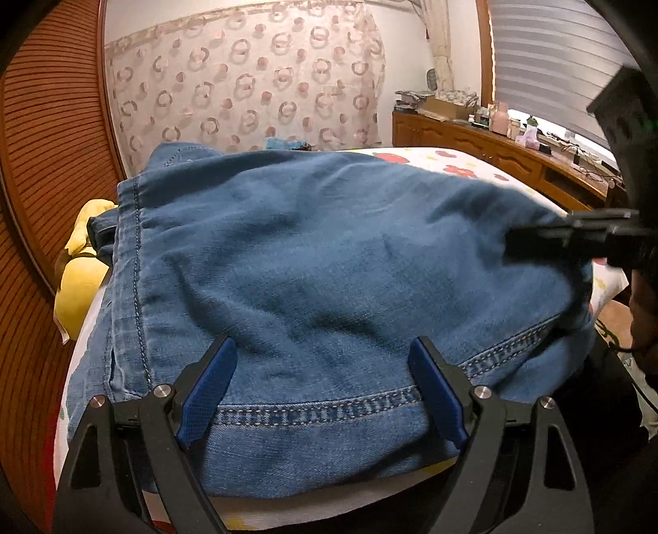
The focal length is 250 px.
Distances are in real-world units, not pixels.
Input: distance from point (184, 351) to point (430, 88)?
Output: 278.1 cm
Input: Which is nearer to us in this shot, point (259, 168) or point (347, 364)?
Output: Point (347, 364)
Input: Where along the depth axis is point (430, 88), counting from the camera?
Output: 181.8 cm
Input: From the viewpoint of this shot, is point (184, 351) under 20 cm away? Write 1 for yes and 0 for no.
Output: 1
Input: Give me the depth of point (337, 473).
Output: 7.7 cm
